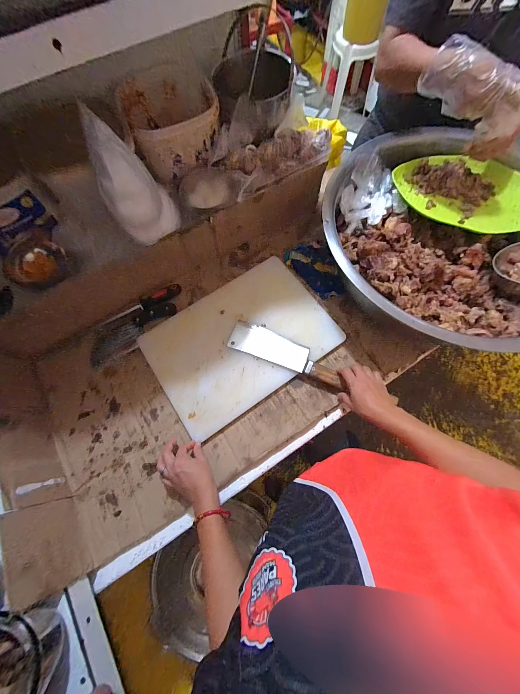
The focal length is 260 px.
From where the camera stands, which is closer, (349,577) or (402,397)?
(349,577)

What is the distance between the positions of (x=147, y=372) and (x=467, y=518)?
0.64 m

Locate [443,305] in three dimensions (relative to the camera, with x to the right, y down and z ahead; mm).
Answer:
(416, -95, 591)

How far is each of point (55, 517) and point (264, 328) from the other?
57.6 centimetres

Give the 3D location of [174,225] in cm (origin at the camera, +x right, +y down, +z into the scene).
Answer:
(-20.4, -29.0, 62.0)

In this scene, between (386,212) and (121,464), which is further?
(386,212)

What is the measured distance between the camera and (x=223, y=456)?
57.5 cm

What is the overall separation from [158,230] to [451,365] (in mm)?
1589

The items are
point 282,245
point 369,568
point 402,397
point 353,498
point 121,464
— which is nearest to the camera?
point 369,568

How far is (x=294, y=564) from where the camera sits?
0.792 ft

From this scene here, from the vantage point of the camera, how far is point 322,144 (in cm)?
69.8

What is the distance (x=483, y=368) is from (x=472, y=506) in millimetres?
1616

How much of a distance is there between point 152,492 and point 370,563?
488 mm

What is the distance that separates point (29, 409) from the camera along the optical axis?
0.53 m

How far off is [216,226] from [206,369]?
0.38m

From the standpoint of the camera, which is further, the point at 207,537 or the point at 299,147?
the point at 299,147

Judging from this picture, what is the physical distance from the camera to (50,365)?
0.53 meters

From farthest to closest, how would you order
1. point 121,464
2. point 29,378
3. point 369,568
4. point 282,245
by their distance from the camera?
1. point 282,245
2. point 121,464
3. point 29,378
4. point 369,568

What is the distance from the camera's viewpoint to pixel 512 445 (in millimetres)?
1284

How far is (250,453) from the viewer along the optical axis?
569mm

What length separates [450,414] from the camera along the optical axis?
135.1cm

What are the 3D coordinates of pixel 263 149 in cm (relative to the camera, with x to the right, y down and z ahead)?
(0.9, -50.4, 66.3)

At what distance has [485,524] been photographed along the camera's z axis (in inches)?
7.63
